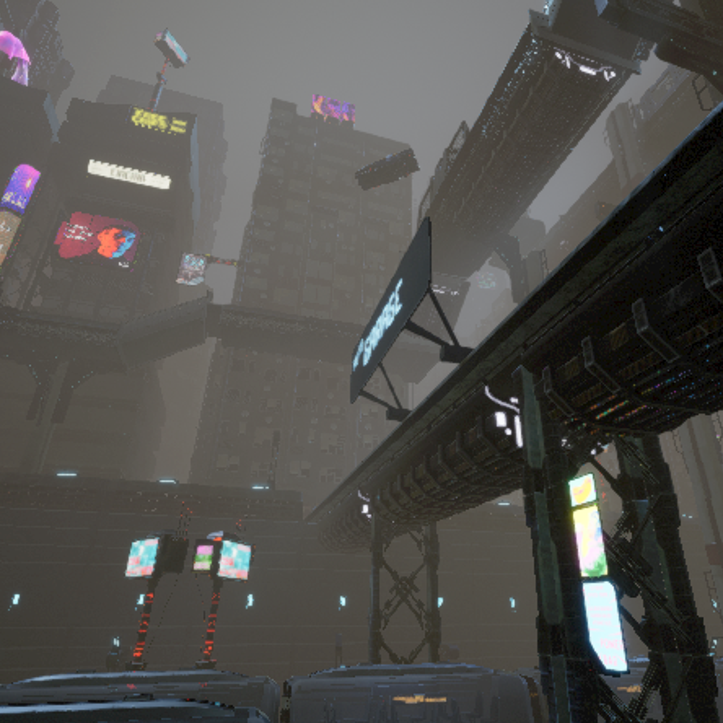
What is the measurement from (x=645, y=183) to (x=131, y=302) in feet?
167

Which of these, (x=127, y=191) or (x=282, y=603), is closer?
(x=282, y=603)

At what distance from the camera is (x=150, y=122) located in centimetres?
5857

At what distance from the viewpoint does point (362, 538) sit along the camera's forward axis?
87.9ft

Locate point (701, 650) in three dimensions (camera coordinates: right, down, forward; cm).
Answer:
(637, 539, 933)

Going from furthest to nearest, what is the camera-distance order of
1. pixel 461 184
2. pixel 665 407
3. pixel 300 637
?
1. pixel 300 637
2. pixel 461 184
3. pixel 665 407

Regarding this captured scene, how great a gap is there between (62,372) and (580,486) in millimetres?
46403

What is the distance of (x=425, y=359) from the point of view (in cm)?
4331

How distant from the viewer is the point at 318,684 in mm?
31423

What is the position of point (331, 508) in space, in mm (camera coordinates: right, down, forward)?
(-1632, 8632, 31192)

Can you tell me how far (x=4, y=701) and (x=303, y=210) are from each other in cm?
4789

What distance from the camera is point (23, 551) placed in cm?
3101

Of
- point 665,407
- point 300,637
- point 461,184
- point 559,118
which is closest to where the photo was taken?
point 665,407

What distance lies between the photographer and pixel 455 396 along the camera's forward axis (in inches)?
563

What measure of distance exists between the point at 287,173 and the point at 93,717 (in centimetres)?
5658

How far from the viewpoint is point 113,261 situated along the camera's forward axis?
4912 cm

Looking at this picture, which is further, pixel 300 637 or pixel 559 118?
pixel 300 637

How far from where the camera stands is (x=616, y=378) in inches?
341

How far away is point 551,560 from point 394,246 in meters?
53.5

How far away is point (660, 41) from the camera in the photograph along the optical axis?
1714cm

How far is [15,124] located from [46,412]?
116ft

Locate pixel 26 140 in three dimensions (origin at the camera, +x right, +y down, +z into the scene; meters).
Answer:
(-32.69, -21.88, 54.12)

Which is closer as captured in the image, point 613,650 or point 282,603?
point 613,650
